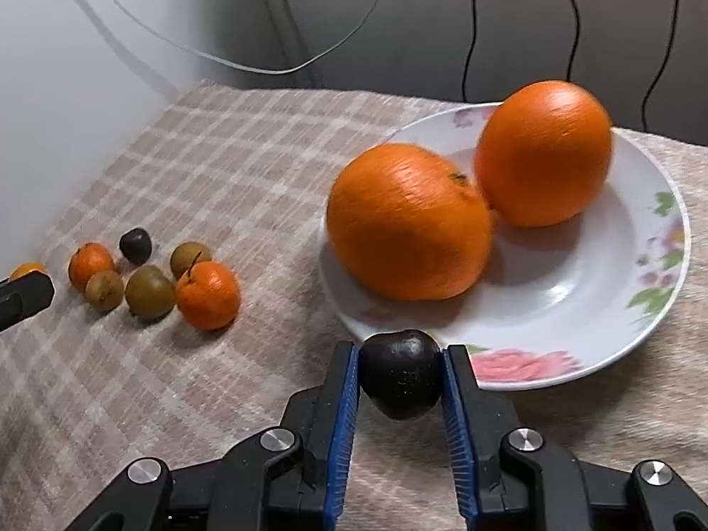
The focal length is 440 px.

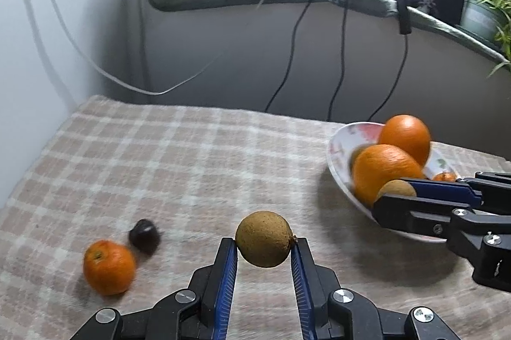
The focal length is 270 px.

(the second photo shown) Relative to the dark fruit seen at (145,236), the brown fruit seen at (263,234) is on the right in the image.
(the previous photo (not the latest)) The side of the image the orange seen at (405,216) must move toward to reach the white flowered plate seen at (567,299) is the right.
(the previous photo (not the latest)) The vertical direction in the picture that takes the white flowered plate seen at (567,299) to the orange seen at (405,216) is up.
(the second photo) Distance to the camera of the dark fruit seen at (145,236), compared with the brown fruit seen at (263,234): farther.
